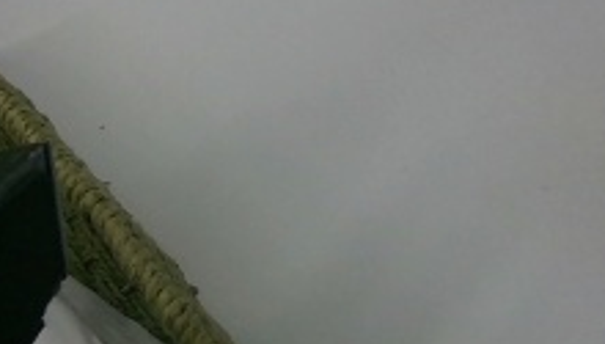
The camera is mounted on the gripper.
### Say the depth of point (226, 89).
31.0 centimeters

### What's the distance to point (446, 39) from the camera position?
31.1 centimeters

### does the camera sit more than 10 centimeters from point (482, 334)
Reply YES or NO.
YES

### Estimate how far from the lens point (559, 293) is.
23.4 centimeters

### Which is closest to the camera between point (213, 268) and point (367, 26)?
point (213, 268)

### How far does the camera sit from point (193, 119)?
30.2 centimeters

